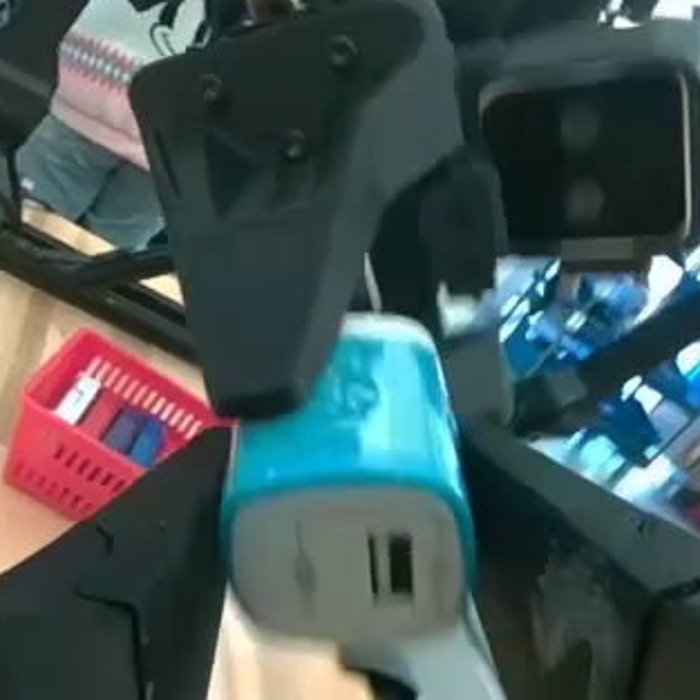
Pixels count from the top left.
<question>Compute the depth of the light-blue-and-white plastic power adapter at (341, 481) in camera coordinates.
1. 79 millimeters 2. 160 millimeters</question>
<answer>1.</answer>
<question>Planning a pinch grasp on the light-blue-and-white plastic power adapter at (341, 481): how wide is it?
1. 15 millimeters 2. 26 millimeters 3. 46 millimeters 4. 9 millimeters</question>
<answer>2.</answer>
<question>The length of the light-blue-and-white plastic power adapter at (341, 481) is what?
1. 89 millimeters 2. 20 millimeters 3. 42 millimeters</question>
<answer>3.</answer>
